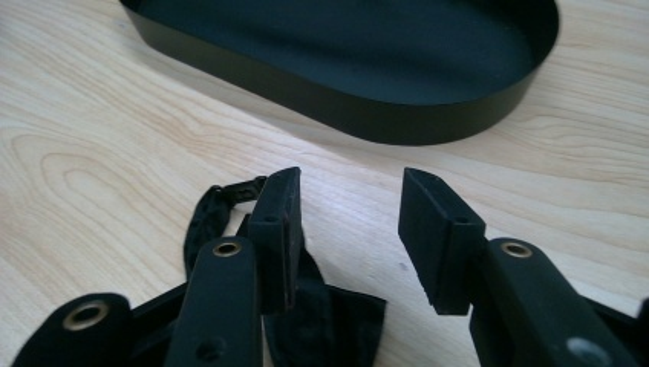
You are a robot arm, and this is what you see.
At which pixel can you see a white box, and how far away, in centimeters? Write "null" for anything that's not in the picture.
null

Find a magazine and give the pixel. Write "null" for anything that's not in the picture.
null

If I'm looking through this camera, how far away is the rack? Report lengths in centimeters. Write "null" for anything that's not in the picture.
null

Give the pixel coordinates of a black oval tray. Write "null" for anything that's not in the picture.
column 360, row 115

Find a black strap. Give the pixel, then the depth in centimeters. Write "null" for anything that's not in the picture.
column 208, row 214, 15.4 cm

